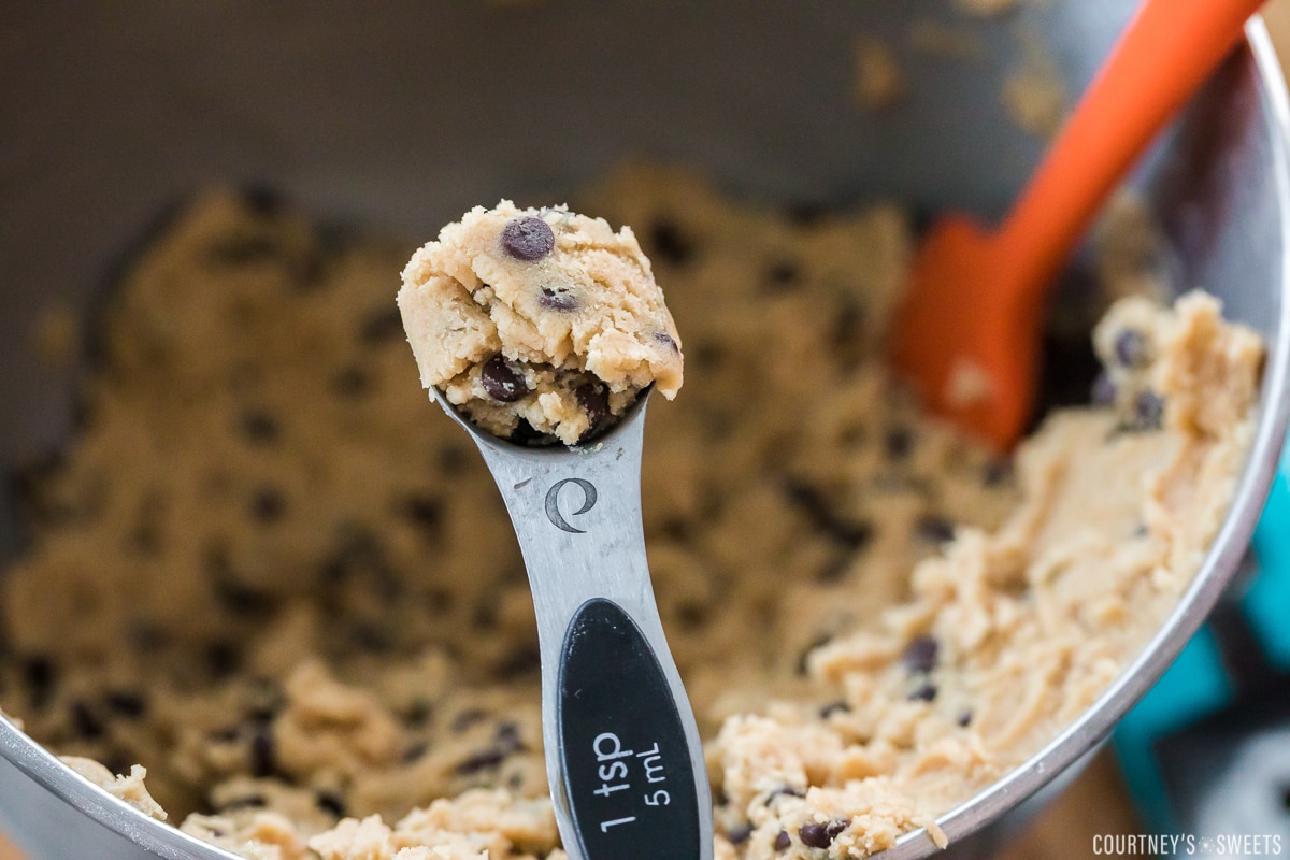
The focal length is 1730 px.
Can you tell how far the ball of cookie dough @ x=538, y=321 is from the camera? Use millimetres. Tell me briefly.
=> Depth: 190 mm.
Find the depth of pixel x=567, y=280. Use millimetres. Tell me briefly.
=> Maybe 193 mm.
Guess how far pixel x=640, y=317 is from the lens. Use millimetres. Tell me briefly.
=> Pixel x=640, y=317 sits about 195 mm away.
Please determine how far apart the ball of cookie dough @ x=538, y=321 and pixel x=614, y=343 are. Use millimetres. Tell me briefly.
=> About 9 mm, straight-line.
